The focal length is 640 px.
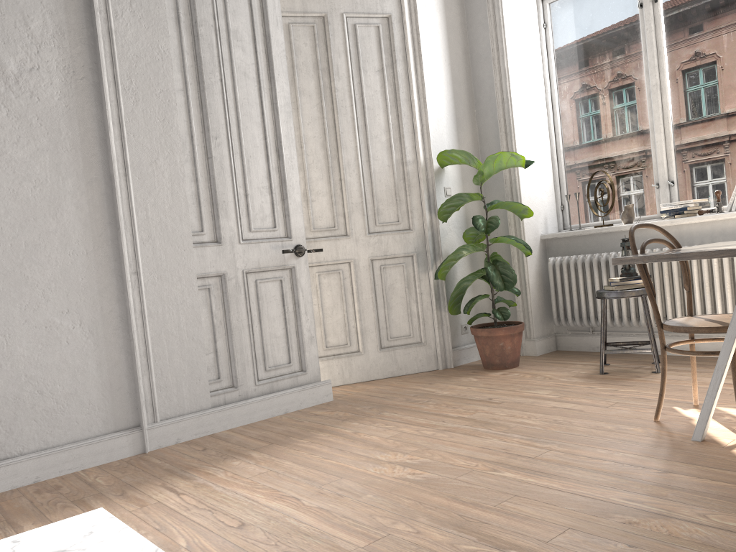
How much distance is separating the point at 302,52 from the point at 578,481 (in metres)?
3.48

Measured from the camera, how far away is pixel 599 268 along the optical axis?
467 cm

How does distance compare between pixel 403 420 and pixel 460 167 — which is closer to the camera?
pixel 403 420

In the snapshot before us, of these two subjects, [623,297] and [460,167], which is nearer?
[623,297]

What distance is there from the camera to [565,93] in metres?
5.14

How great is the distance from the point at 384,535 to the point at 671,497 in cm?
95

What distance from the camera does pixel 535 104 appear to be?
5.14 meters

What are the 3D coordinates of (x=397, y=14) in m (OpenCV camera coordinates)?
(0.22, -1.98, 4.73)

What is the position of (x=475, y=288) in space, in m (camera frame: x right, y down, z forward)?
(0.86, 0.06, 5.12)

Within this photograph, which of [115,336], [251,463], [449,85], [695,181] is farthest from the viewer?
[449,85]

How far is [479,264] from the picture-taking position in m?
5.17

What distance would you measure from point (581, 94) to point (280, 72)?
2456 mm

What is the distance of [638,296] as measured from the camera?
397cm

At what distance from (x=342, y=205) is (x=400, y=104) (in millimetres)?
884

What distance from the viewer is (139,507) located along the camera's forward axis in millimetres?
2517

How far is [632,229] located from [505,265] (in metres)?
1.53

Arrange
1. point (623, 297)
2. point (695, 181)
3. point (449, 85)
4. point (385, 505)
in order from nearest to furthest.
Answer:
point (385, 505) → point (623, 297) → point (695, 181) → point (449, 85)

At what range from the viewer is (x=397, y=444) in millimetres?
3004

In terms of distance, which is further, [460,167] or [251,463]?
[460,167]

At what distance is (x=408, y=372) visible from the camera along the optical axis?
475cm

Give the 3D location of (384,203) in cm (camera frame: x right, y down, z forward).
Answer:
(12, -58, 472)

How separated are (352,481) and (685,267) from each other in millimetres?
1901

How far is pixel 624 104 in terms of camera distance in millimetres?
4778
